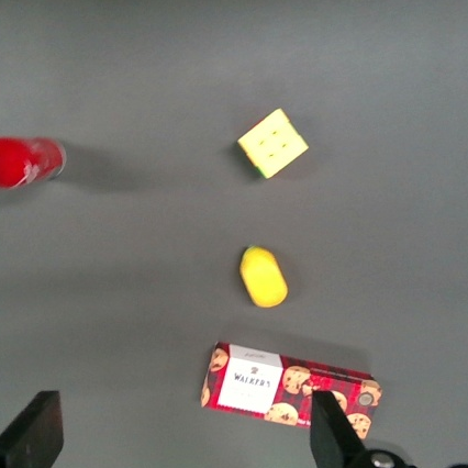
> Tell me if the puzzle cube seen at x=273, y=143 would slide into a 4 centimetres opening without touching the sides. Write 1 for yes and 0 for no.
0
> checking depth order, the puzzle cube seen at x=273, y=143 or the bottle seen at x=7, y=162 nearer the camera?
bottle
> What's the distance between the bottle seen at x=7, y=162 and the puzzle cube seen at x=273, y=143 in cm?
28.2
